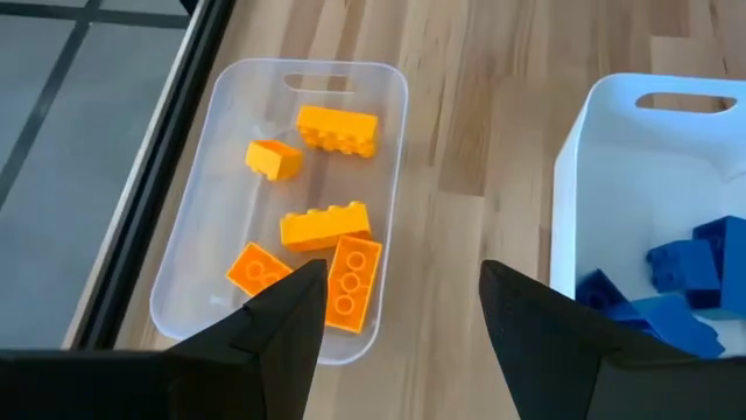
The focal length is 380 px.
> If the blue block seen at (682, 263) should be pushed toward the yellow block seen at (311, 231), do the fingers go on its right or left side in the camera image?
right
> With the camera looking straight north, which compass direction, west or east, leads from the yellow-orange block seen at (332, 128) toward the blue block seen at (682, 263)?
east
